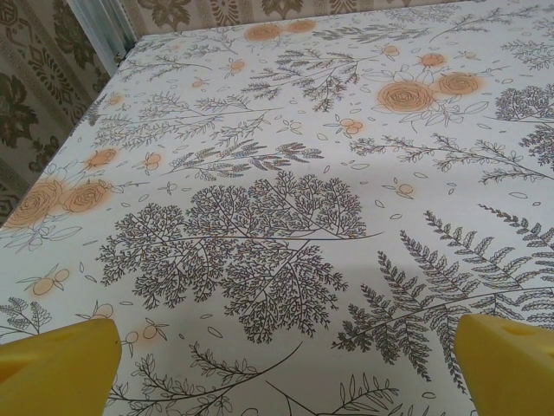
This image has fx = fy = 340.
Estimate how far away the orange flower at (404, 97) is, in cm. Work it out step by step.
Real size ≈ 3.9 cm
Opposite edges: (377, 97), (431, 97)
Size in the image = 431 - 377 = 54 px
Distance from the camera = focal length × real size / size in the image = 340 × 3.9 / 54 = 24.6 cm
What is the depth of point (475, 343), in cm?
8.0
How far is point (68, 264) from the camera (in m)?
0.20
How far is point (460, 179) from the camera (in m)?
0.20
